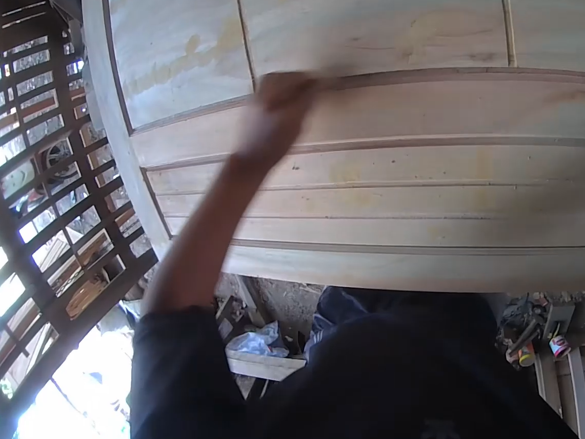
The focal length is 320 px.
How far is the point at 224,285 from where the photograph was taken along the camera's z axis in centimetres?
222.3

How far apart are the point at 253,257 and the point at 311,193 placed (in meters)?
0.195

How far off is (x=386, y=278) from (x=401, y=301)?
0.047 m

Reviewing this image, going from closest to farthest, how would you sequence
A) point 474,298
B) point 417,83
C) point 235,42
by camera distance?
point 417,83, point 235,42, point 474,298

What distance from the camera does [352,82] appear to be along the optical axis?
13.94 inches

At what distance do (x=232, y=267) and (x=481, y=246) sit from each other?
46.7 centimetres

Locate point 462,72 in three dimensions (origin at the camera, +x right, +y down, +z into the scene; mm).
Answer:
(187, -171, 294)

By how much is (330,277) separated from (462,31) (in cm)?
43.0

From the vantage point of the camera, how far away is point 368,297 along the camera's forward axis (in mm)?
517

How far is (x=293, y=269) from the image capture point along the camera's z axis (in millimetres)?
568

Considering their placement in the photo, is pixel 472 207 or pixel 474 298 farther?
pixel 474 298

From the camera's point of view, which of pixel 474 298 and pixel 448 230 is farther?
pixel 474 298

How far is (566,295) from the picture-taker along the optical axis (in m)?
1.125

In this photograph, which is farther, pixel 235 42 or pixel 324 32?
pixel 235 42

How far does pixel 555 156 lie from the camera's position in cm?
27.8

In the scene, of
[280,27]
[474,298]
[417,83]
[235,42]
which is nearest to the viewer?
[417,83]

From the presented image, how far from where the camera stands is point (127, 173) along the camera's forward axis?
67.5 centimetres

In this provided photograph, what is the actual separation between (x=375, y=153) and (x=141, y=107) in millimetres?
452

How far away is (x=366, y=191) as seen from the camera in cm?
43.1

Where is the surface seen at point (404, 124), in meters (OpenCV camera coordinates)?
(0.132, -0.116, 0.351)

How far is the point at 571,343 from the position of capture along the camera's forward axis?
1.151 metres

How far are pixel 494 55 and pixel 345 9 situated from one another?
18.2 cm

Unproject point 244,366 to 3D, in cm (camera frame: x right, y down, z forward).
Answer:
(-31.2, 83.2, 166.4)
